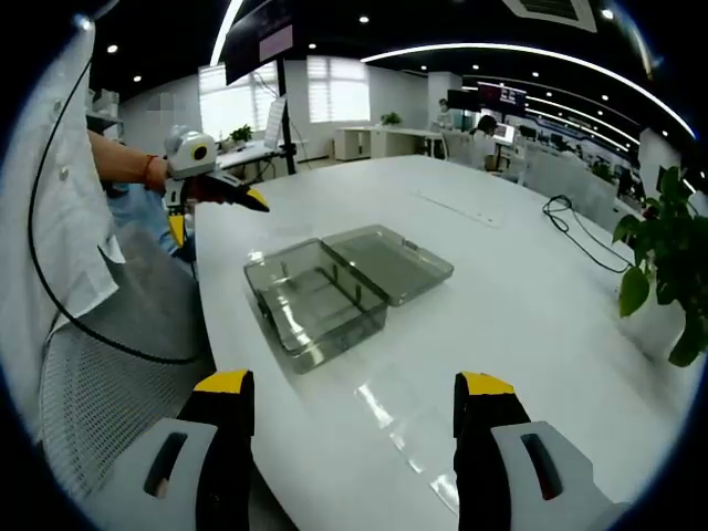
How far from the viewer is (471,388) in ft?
0.24

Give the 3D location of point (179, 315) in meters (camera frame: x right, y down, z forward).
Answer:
(-0.221, 0.057, 0.231)

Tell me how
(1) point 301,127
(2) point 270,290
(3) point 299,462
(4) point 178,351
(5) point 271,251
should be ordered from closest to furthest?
(3) point 299,462
(4) point 178,351
(2) point 270,290
(5) point 271,251
(1) point 301,127

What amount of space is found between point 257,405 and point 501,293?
33.5cm

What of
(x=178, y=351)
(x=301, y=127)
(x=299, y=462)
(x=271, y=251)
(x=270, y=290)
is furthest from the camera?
(x=301, y=127)

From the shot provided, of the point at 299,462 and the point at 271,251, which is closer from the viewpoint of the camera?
the point at 299,462

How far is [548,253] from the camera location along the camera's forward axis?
0.37 metres

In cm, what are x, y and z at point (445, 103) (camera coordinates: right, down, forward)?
(156.0, -289.7, 306.5)

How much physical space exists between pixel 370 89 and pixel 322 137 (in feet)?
5.90

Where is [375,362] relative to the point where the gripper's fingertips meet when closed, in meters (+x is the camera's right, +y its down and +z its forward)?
(0.017, 0.030, 0.096)

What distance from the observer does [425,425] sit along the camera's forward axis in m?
0.16

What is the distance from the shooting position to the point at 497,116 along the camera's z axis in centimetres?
196.4

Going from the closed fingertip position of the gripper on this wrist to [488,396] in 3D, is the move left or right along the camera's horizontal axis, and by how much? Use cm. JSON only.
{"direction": "right", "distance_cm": 4.6}

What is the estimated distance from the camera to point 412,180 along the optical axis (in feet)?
2.42

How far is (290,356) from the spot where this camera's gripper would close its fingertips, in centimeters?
8.1

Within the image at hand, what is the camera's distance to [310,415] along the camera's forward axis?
17.6cm

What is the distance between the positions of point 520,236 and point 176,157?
25.66 inches

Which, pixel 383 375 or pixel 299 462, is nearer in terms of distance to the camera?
pixel 299 462

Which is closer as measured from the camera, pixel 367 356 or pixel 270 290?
pixel 367 356

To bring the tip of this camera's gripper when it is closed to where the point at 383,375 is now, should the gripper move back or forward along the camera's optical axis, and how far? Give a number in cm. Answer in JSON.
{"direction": "forward", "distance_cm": 8.3}

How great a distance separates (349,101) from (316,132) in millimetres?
1112

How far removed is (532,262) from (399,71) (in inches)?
259.14

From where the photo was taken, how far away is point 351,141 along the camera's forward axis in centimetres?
438.7

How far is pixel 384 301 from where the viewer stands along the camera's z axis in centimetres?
23.8

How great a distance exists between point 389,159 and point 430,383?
1.08 meters

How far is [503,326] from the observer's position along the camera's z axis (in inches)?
9.51

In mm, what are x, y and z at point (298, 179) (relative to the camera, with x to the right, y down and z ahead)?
(-207, -331, 789)
